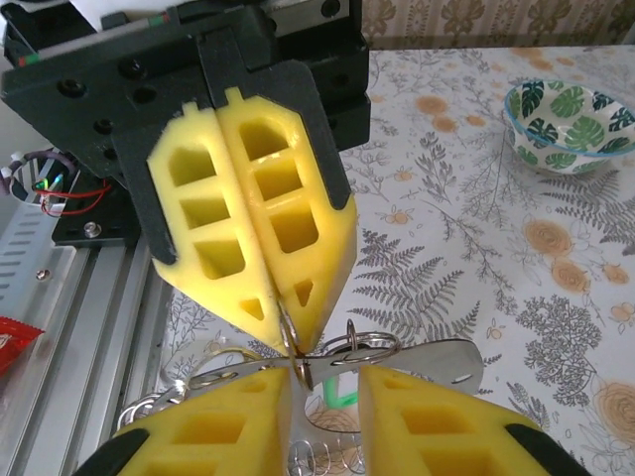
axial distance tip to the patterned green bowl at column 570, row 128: 350 mm.
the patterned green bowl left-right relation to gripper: Right.
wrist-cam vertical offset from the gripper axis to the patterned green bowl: Up by 4 mm.
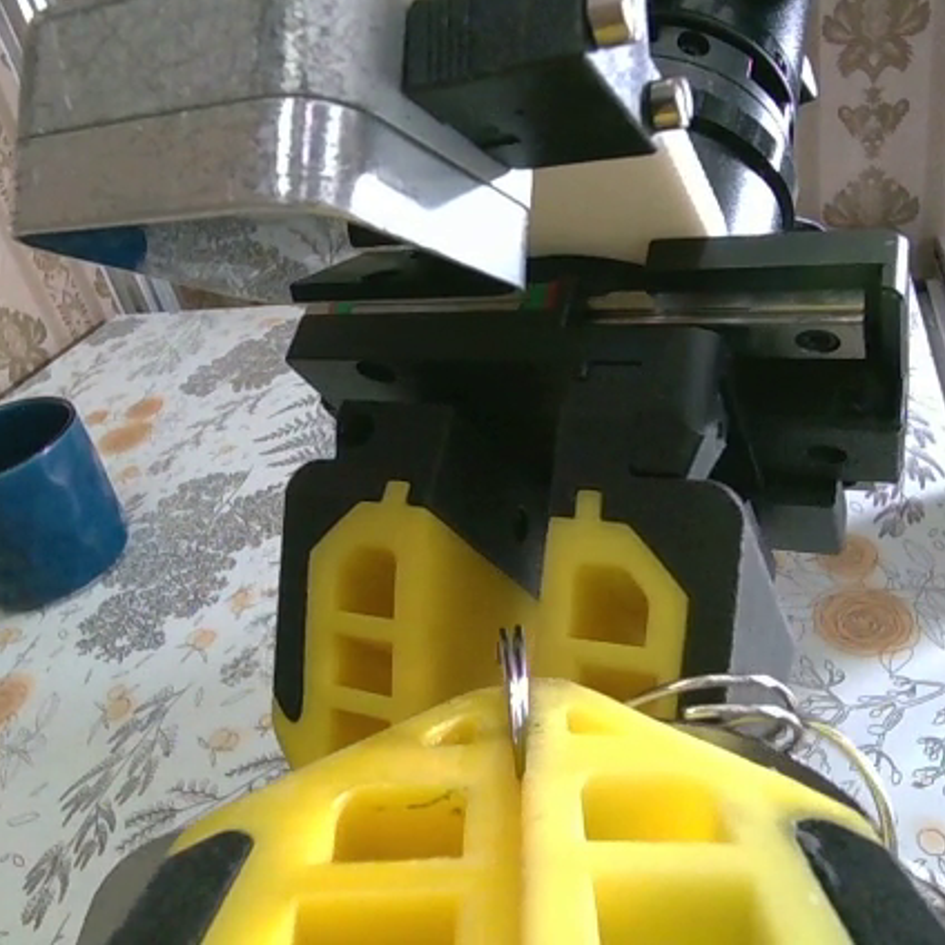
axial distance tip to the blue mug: 294 mm.
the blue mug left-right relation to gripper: Left.
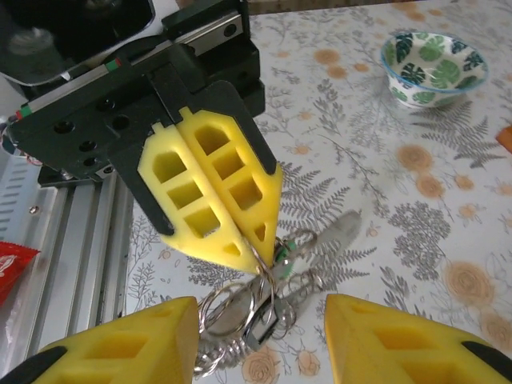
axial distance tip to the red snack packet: 162 mm.
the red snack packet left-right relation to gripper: Left.
